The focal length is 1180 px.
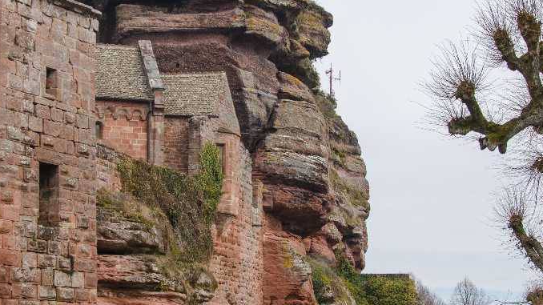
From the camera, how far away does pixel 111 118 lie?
33017 mm

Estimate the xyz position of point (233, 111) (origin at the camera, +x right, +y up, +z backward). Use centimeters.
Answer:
(-112, 121, -3486)

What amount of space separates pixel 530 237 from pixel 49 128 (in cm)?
1508

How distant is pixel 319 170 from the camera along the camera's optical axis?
1559 inches

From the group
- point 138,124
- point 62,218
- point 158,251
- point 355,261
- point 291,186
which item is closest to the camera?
point 62,218

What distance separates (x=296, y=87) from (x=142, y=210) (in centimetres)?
1661

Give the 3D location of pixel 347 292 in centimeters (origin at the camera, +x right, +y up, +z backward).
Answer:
(281, -520, -4351)

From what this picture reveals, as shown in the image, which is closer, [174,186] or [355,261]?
[174,186]

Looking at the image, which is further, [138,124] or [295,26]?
[295,26]

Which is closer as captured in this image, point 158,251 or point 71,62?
point 71,62

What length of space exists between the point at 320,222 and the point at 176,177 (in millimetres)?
11077

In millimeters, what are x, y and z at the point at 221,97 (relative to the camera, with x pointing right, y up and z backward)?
(-1441, 1594, -34068)

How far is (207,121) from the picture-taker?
108 feet

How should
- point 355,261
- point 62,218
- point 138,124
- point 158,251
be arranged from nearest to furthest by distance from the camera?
point 62,218, point 158,251, point 138,124, point 355,261

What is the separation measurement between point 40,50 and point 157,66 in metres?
19.3

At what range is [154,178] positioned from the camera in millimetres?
28602

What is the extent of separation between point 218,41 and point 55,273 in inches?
986

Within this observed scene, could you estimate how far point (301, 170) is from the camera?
39.0 m

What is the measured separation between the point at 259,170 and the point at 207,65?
4406 millimetres

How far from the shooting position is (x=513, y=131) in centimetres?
2141

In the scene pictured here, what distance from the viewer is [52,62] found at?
16826 mm

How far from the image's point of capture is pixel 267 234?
120ft

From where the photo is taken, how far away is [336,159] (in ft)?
161
